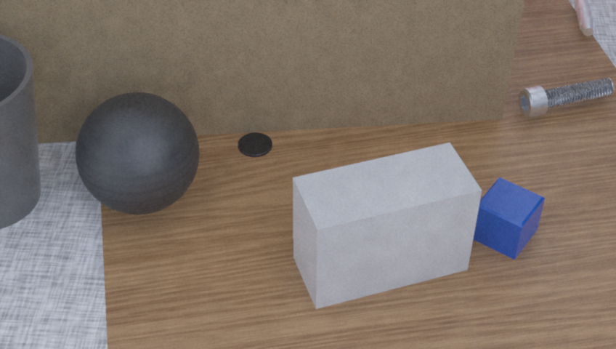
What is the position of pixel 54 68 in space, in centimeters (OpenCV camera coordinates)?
(-14.4, -6.0, 54.3)

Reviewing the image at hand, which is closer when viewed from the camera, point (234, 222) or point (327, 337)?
point (327, 337)

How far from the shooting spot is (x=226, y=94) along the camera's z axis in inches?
22.31

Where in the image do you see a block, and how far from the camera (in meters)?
(508,217), 0.498 meters

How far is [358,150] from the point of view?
0.576 meters

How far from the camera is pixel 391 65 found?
1.845ft

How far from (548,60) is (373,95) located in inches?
5.62

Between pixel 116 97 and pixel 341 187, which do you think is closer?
pixel 341 187

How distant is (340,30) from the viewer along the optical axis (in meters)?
0.543

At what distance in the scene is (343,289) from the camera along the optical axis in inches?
19.05

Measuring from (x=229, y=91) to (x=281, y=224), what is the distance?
89 millimetres

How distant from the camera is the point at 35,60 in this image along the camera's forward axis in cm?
53.8

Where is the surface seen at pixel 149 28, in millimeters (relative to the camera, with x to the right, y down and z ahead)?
(-88, -81, 530)

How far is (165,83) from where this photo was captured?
0.557m

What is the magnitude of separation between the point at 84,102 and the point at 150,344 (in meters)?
0.164

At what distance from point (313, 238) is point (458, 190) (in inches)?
2.94

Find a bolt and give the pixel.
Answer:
(561,96)

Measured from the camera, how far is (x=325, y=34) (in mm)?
543
